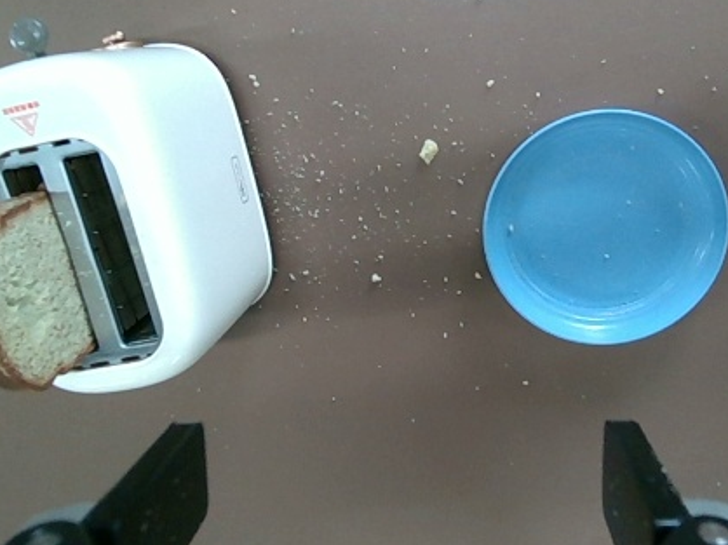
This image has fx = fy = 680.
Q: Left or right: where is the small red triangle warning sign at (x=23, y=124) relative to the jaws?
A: left
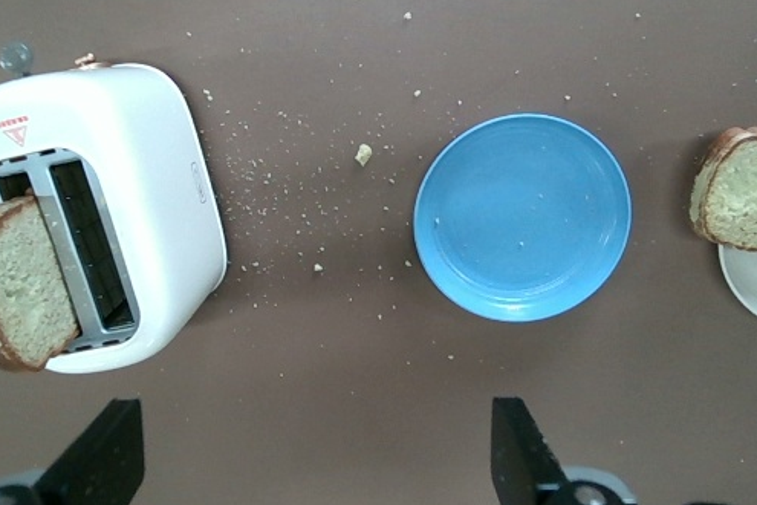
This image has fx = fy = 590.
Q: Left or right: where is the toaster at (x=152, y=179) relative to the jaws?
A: left
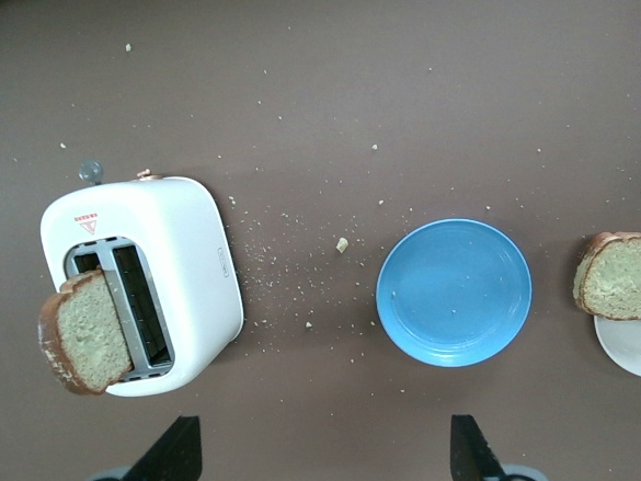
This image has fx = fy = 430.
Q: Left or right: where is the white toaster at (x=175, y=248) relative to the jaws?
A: left
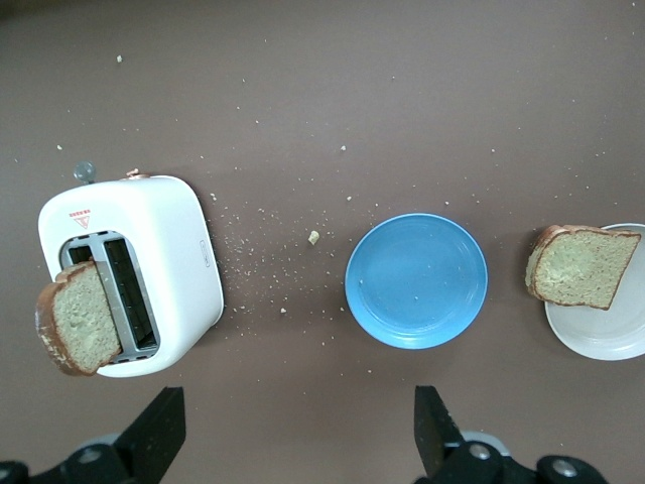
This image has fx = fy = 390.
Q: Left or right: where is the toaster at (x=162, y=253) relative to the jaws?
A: left
